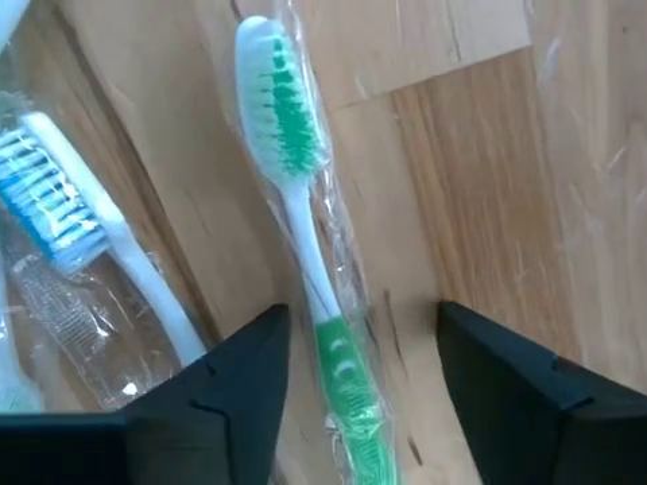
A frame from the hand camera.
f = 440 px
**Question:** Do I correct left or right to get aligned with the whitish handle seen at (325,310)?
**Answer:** left

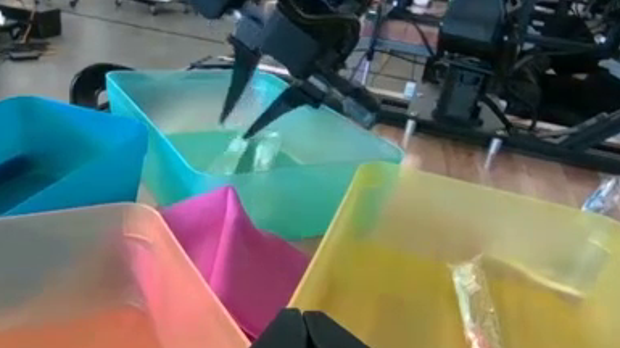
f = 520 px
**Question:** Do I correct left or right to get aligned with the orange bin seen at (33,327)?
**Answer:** left

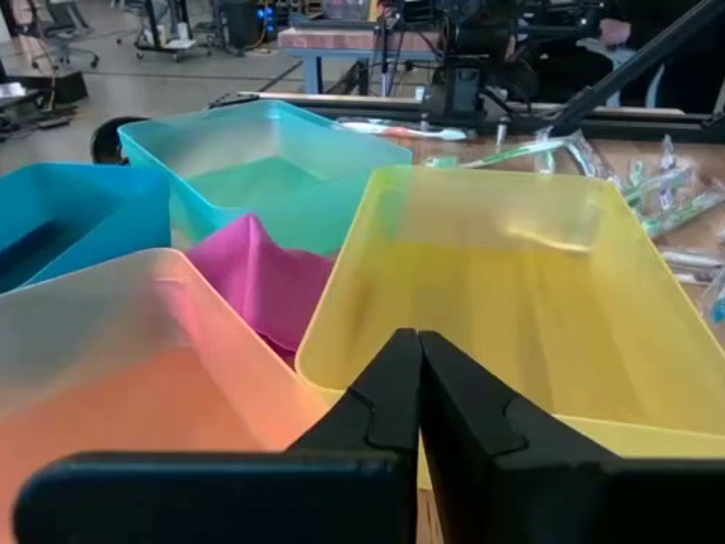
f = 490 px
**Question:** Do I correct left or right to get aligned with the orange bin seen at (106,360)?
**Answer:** left

